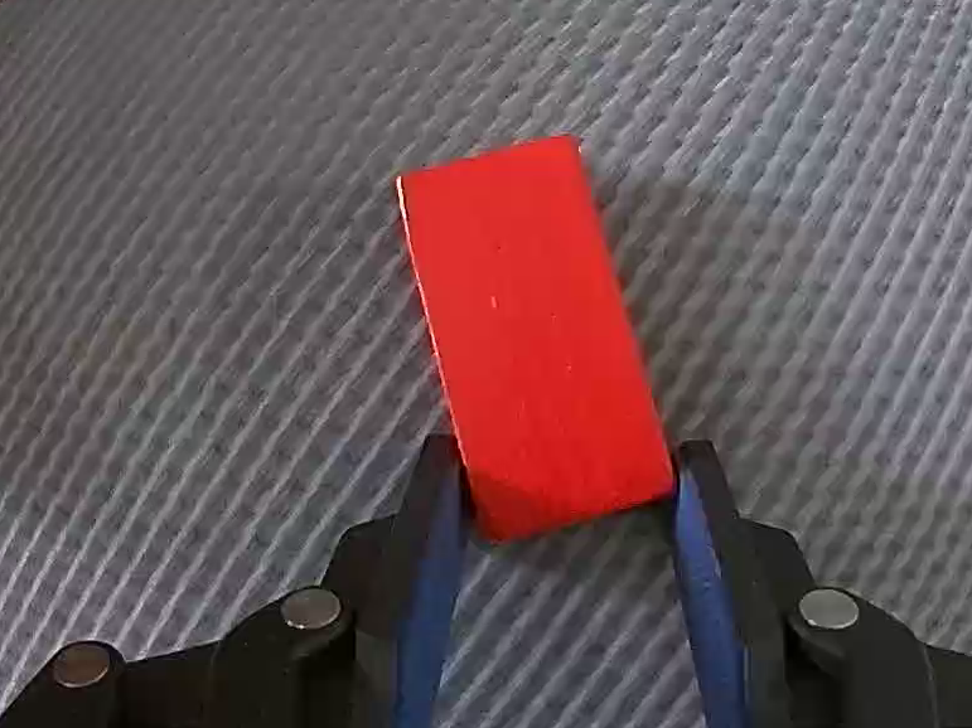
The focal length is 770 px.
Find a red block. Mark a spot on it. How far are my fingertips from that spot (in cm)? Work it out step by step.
Where the fingertips would meet: pixel (569, 480), depth ≈ 12.9 cm
Red block: pixel (532, 340), depth ≈ 10.6 cm
Forward = object depth - fingertip depth = 10.6 - 12.9 = -2.3 cm
Right of the fingertips ≈ -0.5 cm
Down from the fingertips ≈ -2.7 cm
Straight-line distance = √(forward² + right² + down²) = √((-2.3)² + (-0.5)² + (-2.7)²) = 3.6 cm
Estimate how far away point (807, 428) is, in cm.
11.6
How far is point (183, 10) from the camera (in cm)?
13.2
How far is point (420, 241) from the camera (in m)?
0.11
